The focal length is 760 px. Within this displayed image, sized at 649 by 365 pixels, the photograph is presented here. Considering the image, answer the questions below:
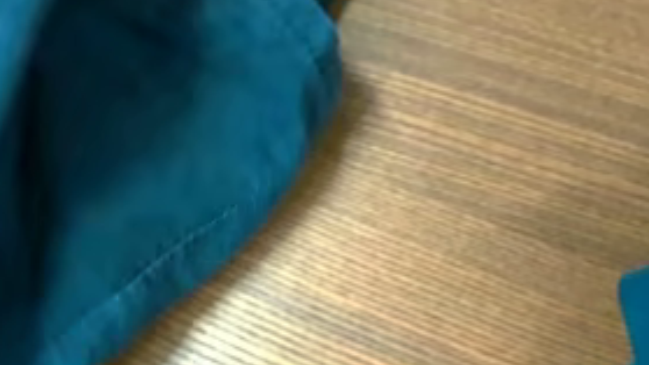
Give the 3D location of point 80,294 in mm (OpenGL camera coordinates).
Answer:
(-63, -29, -206)

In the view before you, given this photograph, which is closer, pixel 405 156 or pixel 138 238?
pixel 138 238

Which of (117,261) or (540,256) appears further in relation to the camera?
(540,256)

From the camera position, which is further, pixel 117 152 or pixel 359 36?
pixel 359 36

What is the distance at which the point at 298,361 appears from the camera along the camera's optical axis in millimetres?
228

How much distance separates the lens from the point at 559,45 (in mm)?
256

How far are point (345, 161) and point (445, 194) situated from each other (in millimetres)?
34

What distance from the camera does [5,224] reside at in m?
0.203

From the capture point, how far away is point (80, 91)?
0.696ft

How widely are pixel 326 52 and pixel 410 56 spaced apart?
0.046 meters

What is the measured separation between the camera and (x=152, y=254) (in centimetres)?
21.2

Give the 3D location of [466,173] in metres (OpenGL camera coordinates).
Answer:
(0.047, 0.003, -0.243)

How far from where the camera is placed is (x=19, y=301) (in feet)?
0.675

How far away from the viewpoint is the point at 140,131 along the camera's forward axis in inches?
8.50

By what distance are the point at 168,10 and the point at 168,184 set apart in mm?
50

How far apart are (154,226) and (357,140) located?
0.238ft

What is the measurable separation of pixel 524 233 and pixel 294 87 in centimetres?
8.6

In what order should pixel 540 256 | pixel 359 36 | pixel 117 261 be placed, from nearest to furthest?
pixel 117 261 < pixel 540 256 < pixel 359 36

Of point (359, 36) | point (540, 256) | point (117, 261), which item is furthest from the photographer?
point (359, 36)

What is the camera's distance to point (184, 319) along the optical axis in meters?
0.234

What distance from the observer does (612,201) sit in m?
0.237

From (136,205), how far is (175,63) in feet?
0.140

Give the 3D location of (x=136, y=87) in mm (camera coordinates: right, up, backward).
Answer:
(-51, 26, -218)
